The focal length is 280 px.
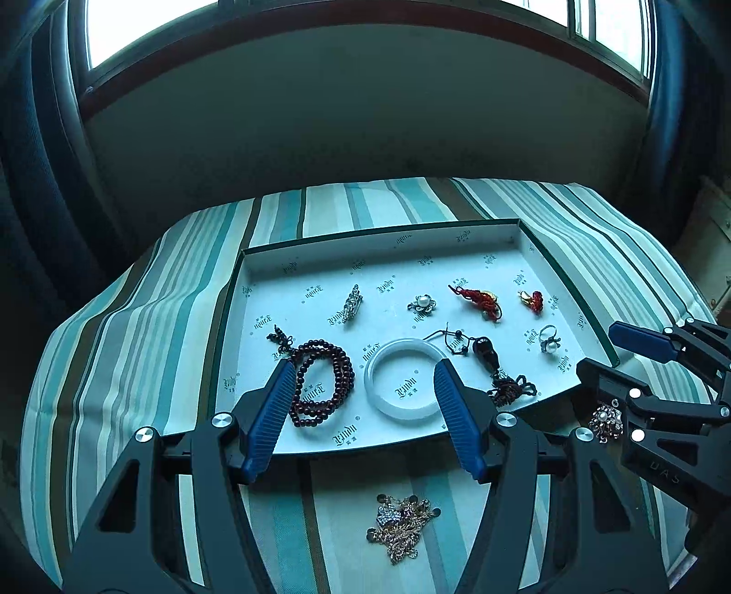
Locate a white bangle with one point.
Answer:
(405, 386)

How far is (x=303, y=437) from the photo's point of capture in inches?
7.18

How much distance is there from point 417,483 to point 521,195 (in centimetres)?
50.3

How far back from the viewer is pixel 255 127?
1.773ft

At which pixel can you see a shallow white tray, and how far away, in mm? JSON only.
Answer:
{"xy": [480, 236], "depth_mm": 307}

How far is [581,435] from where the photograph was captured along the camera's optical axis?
5.8 cm

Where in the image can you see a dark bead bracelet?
(322, 384)

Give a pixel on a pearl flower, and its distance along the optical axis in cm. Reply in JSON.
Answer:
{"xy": [421, 303], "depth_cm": 25.5}

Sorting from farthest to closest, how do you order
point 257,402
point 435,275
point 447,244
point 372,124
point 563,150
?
point 563,150 > point 372,124 > point 447,244 > point 435,275 > point 257,402

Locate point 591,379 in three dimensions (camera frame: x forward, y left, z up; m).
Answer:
(0.120, -0.133, -0.049)

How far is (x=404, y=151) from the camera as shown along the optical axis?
2.147 feet

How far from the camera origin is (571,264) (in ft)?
0.97

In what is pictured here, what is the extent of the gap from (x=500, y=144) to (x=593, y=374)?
2.509 feet

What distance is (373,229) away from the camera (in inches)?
11.35

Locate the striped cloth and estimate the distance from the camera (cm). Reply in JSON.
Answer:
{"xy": [137, 343], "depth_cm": 24.1}

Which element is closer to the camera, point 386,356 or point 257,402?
point 257,402

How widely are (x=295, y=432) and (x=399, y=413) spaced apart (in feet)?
0.26

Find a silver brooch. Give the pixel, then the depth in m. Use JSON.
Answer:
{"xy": [352, 304], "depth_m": 0.254}

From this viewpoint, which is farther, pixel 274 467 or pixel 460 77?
pixel 460 77

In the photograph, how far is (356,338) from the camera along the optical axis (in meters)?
0.24

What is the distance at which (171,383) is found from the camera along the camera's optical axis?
21.1 centimetres

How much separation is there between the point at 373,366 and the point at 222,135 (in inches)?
25.54

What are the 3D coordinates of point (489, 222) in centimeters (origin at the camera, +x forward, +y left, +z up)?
(29.7, -14.4, 8.6)
